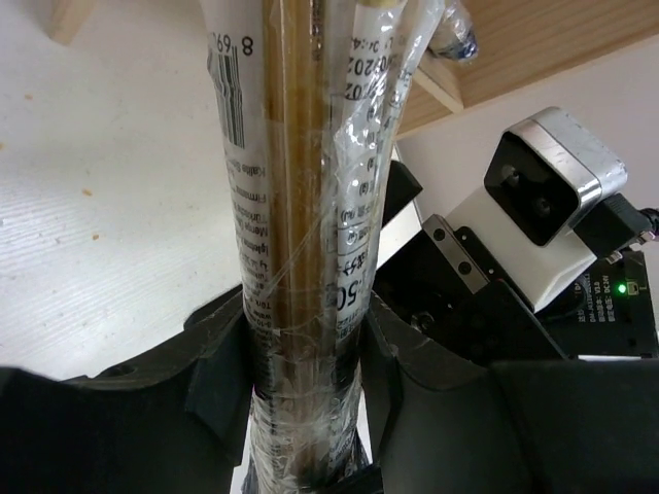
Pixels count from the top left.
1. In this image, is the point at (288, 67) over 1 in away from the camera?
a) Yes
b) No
a
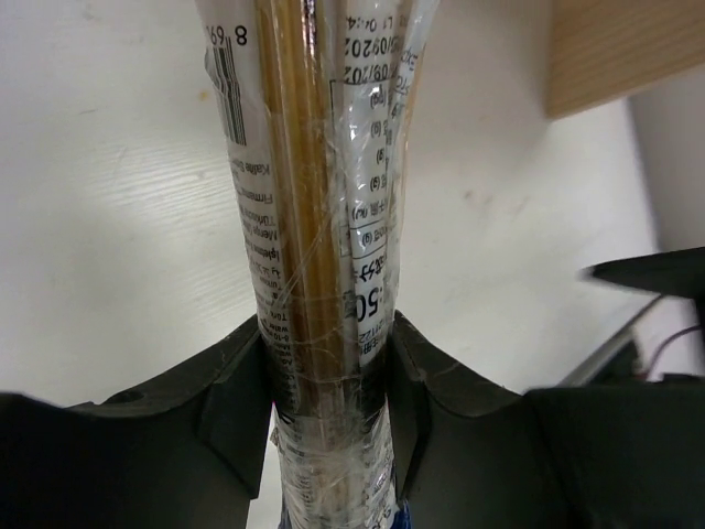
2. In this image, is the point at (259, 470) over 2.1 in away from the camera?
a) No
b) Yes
b
